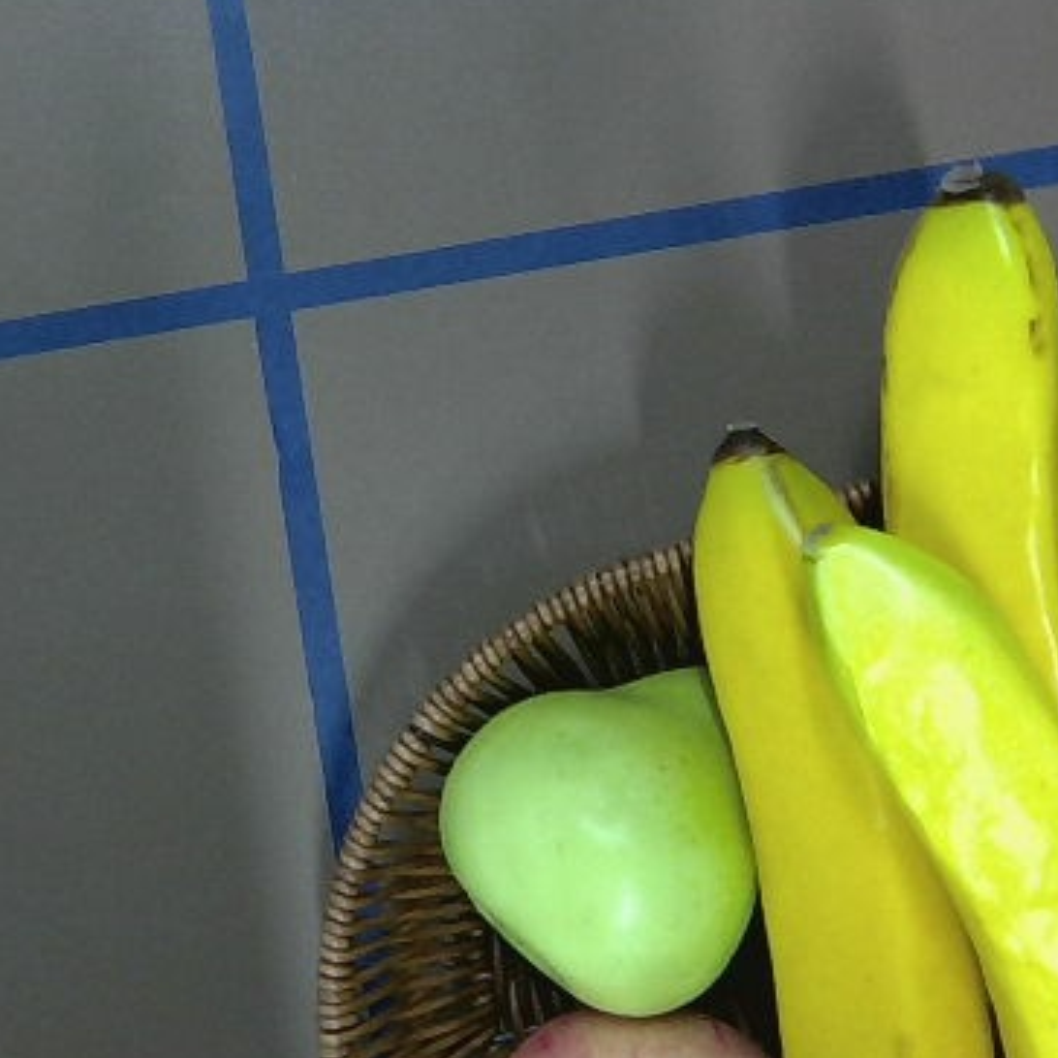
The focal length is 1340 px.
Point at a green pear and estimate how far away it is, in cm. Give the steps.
Location: (591, 809)
Opposite edges: (566, 691), (631, 1016)
Size in the image = √((631 - 566)² + (1016 - 691)²) = 331 px
Physical size ≈ 6.8 cm
Distance from the camera = focal length × physical size / size in the image = 1340 × 6.8 / 331 = 27.5 cm
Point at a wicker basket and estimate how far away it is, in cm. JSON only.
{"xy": [422, 998], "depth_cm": 33.3}
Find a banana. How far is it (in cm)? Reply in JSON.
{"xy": [882, 1007], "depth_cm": 25.9}
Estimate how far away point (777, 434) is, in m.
0.351
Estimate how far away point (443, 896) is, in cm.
33.4
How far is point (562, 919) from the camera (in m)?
0.278
